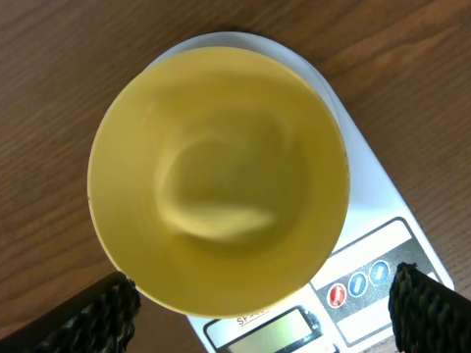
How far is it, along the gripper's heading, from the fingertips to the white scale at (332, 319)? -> 6.4 centimeters or so.
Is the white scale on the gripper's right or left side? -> Looks like right.
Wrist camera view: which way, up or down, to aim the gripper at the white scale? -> Shift down.
